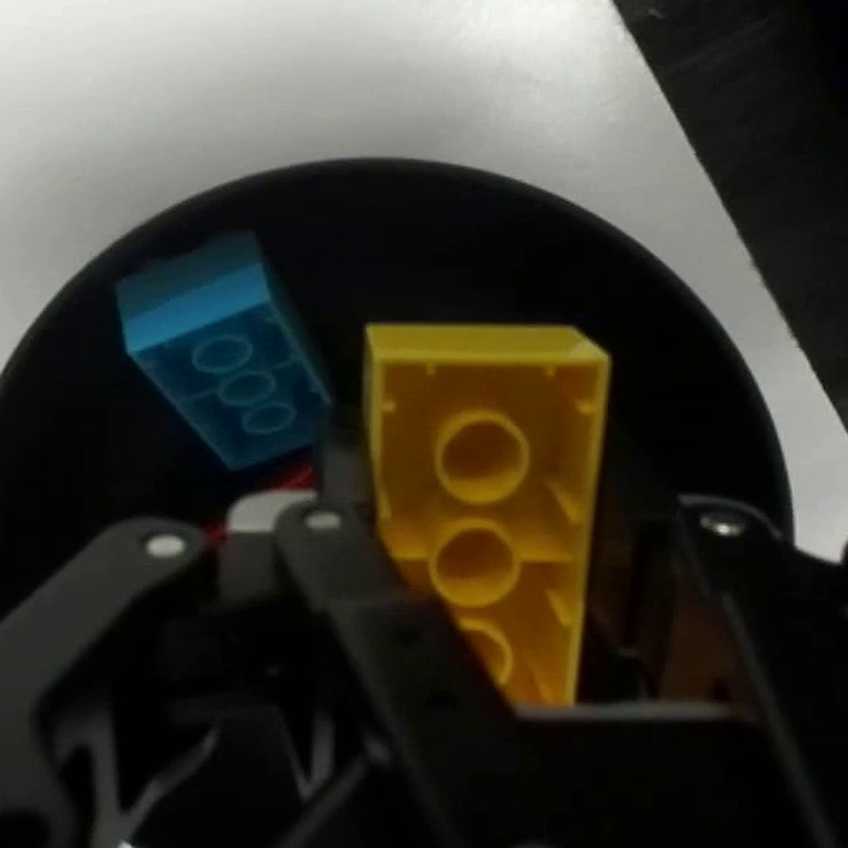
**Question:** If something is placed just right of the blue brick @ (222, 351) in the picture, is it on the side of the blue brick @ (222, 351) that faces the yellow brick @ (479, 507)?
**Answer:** yes

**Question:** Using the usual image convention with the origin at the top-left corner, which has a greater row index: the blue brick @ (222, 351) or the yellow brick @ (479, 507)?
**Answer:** the yellow brick

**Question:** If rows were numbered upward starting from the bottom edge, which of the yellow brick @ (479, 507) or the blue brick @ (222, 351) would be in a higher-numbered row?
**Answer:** the blue brick

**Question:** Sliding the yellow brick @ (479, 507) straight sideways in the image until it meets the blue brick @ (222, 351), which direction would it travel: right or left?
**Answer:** left

